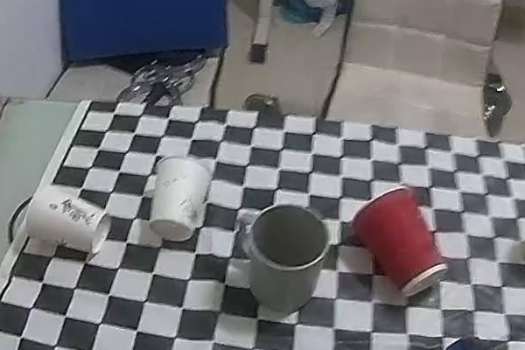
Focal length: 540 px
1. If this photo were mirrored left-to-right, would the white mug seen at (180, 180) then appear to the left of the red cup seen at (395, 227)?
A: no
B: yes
A
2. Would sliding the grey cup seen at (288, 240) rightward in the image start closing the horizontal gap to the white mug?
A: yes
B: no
B
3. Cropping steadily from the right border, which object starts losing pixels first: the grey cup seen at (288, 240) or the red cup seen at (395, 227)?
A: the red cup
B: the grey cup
A
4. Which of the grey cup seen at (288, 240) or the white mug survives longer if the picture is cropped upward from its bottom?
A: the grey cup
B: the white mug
B
